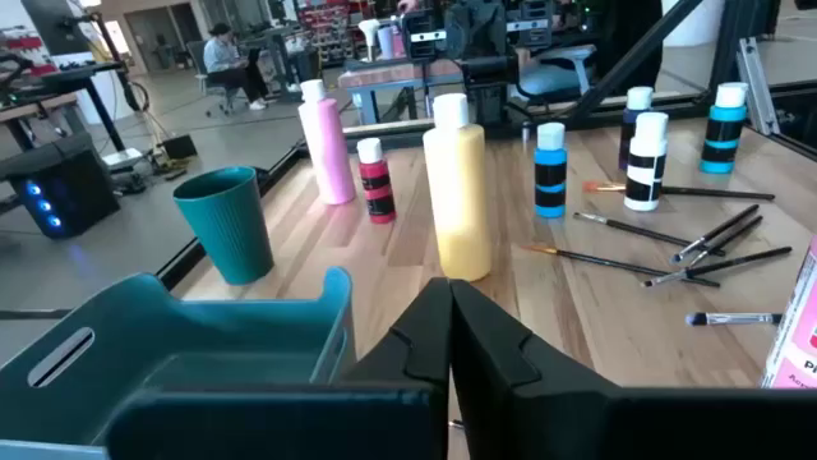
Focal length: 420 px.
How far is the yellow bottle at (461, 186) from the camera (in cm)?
35.2
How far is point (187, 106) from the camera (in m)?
5.262
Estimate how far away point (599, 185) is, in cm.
50.9
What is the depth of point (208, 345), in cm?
34.1
